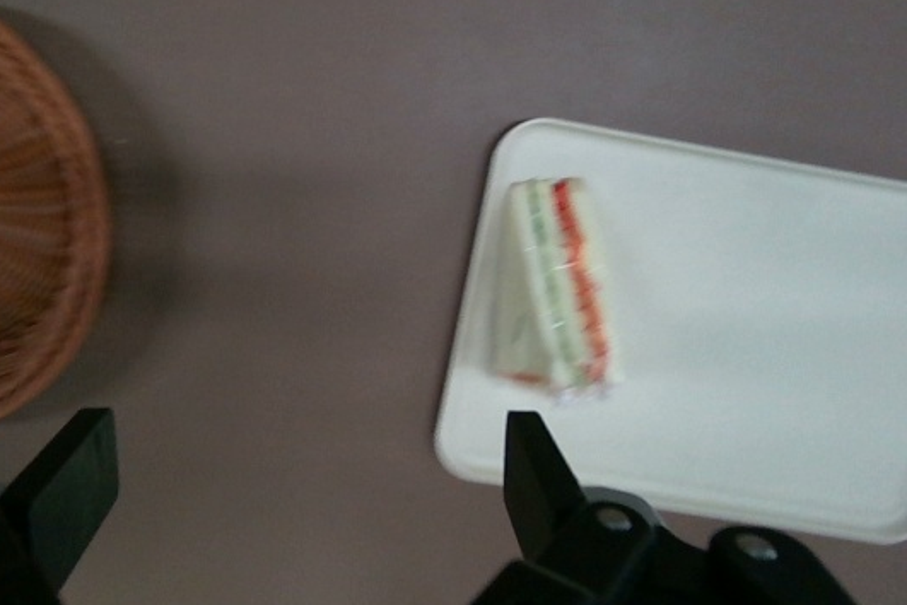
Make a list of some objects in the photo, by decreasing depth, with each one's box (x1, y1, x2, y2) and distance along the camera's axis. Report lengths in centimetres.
- white tray: [436, 120, 907, 543]; 47.3 cm
- wrapped sandwich: [492, 178, 618, 396]; 41.6 cm

